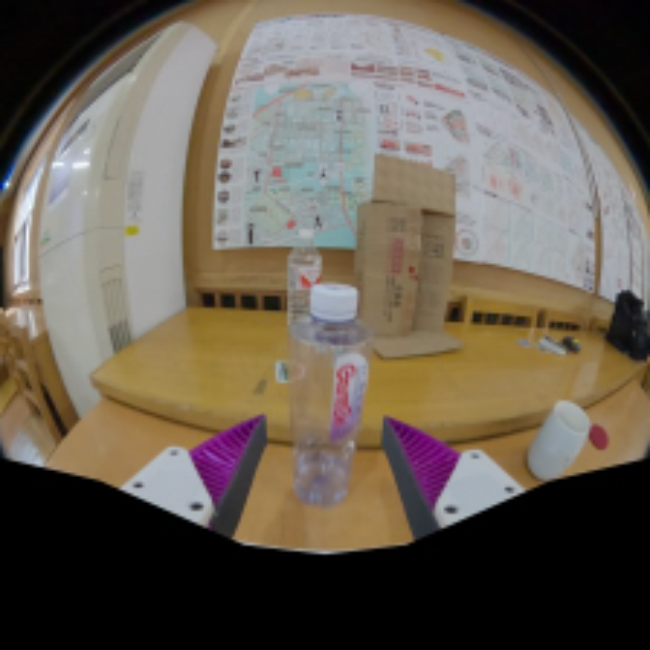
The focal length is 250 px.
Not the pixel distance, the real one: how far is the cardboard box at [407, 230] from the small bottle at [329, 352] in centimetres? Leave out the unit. 41.5
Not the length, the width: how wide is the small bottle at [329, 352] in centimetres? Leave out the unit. 5.4
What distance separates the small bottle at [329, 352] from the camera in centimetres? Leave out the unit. 16.3
